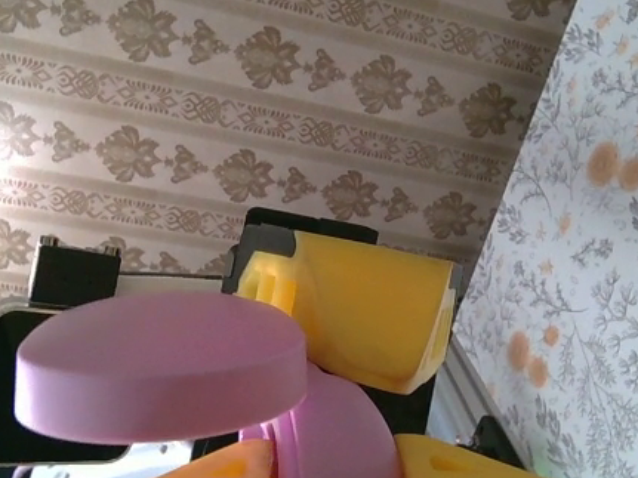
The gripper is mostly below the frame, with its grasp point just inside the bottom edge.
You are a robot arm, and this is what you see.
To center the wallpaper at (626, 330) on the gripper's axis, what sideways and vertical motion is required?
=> 236 mm to the right, then 180 mm down
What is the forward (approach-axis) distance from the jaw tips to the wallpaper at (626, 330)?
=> 308 mm
